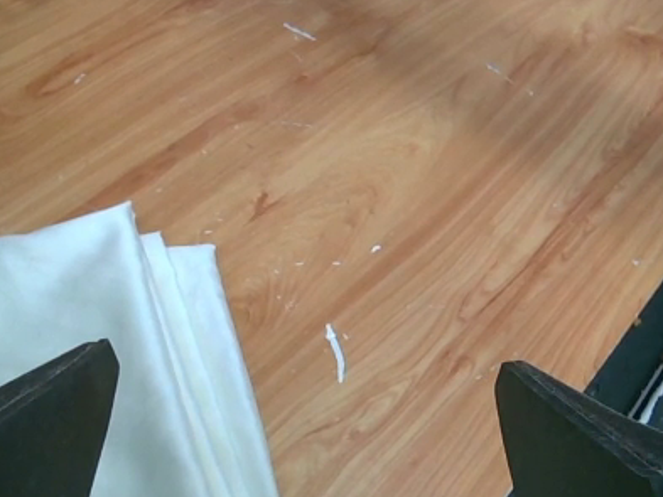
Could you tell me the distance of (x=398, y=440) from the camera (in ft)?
1.06

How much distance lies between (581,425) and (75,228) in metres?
0.28

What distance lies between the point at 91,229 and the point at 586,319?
0.28m

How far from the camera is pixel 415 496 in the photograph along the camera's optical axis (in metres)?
0.31

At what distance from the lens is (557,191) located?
0.43 m

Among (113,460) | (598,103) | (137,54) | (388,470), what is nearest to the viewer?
(113,460)

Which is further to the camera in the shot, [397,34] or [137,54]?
[397,34]

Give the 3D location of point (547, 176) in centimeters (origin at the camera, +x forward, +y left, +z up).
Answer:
(44.0, -14.1, 4.7)

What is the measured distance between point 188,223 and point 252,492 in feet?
0.52

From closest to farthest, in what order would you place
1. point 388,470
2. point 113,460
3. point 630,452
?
1. point 630,452
2. point 113,460
3. point 388,470

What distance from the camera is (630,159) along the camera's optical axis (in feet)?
1.52

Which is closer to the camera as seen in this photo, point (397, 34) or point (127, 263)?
point (127, 263)

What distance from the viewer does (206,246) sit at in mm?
352

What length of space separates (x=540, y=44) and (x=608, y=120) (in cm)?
8.3

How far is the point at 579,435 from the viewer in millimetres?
103

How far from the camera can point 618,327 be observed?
0.38 metres

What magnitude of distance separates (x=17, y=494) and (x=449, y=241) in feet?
1.06

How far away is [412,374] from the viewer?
1.129ft

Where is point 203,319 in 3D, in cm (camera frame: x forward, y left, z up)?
(32.7, 6.5, -3.6)

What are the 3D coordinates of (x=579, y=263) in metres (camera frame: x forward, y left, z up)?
(0.404, -0.150, -0.010)

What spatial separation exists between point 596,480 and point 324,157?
33.5cm

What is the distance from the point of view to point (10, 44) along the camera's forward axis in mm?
425

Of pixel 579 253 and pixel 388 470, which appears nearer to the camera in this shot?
pixel 388 470
